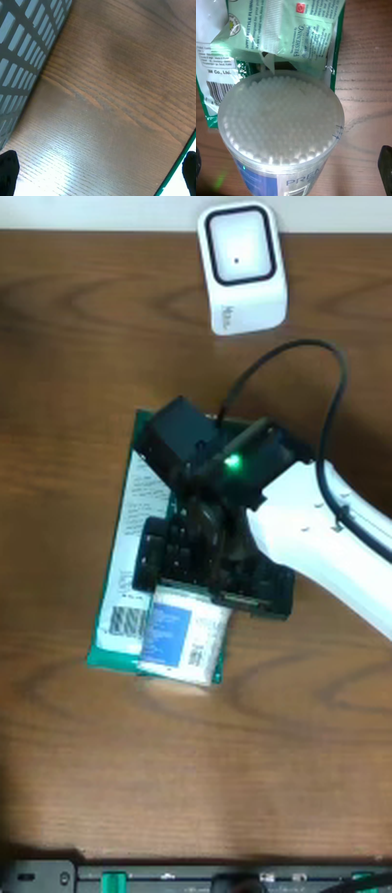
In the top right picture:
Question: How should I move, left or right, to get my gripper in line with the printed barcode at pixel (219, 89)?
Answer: Confirmed: left.

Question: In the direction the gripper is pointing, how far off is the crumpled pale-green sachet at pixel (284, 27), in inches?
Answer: It's 1.9 inches.

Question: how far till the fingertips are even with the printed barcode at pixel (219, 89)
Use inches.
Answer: Around 3.4 inches forward.

